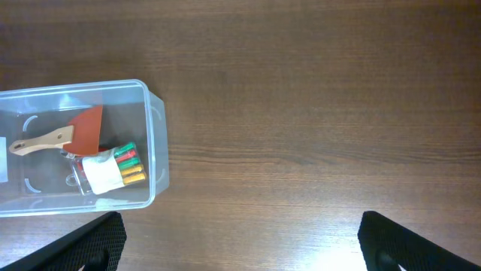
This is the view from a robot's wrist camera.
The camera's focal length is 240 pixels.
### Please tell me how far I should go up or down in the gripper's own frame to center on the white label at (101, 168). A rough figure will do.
down 6 in

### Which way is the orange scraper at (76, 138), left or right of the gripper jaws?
left

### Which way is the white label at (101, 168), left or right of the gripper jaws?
left

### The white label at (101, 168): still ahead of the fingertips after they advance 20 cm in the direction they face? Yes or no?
yes

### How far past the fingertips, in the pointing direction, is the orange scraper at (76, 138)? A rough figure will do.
about 12 in

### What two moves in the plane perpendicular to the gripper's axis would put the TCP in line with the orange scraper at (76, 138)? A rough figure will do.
left 11 in, down 4 in

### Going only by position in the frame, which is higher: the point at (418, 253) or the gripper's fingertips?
the gripper's fingertips

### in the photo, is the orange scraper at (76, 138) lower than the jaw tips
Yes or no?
no

